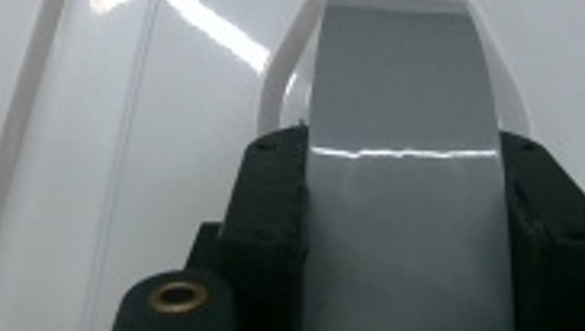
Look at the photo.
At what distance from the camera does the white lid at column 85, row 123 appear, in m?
0.116
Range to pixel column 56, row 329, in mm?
96
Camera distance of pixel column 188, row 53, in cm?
13.0
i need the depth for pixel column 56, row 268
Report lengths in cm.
10.0
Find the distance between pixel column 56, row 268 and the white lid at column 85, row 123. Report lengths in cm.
2.6
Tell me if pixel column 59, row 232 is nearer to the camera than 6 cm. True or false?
False.
